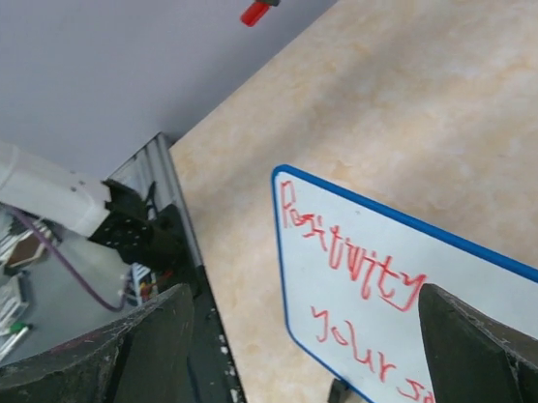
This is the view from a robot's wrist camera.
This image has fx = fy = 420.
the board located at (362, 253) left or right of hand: right
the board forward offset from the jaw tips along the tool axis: 4.5 inches
